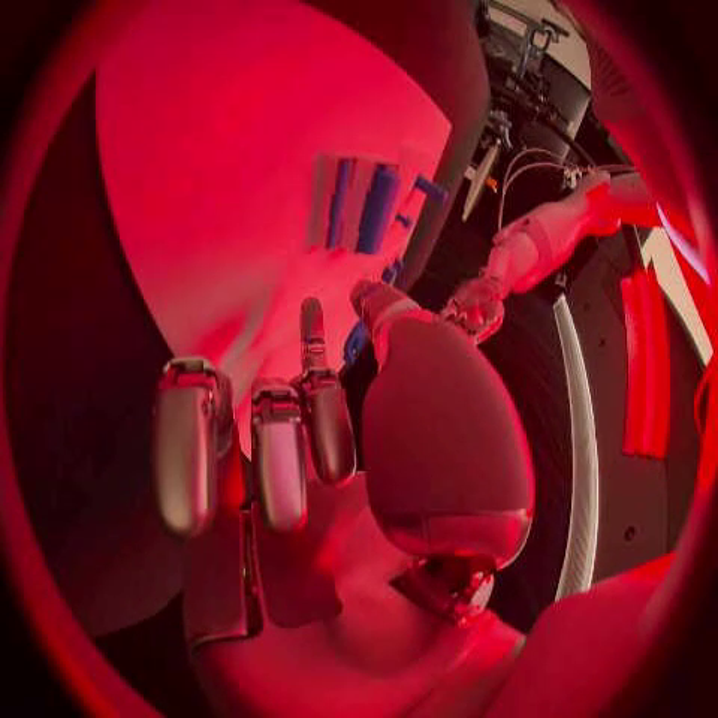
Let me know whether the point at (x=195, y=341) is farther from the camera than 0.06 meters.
Yes
